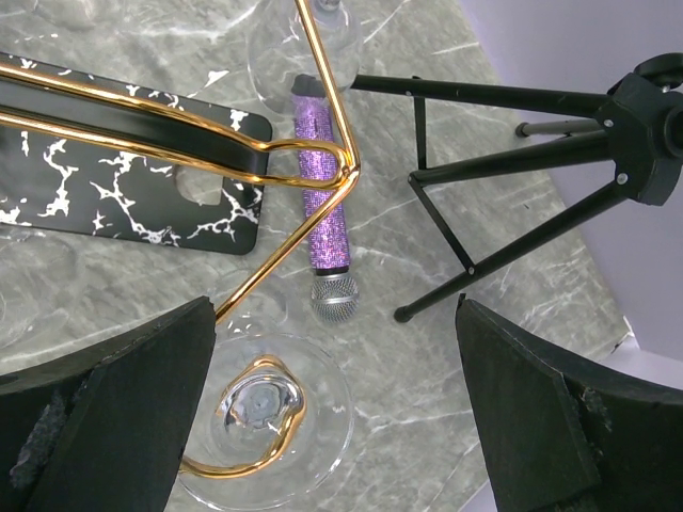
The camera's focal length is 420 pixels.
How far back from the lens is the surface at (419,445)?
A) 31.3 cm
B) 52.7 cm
B
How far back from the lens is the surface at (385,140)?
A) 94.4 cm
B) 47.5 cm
B
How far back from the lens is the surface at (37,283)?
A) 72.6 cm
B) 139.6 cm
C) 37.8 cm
C
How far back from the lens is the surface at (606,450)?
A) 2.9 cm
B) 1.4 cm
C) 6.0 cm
C
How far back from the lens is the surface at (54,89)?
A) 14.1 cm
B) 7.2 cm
A
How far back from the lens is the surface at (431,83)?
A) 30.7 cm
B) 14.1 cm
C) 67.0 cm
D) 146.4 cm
A
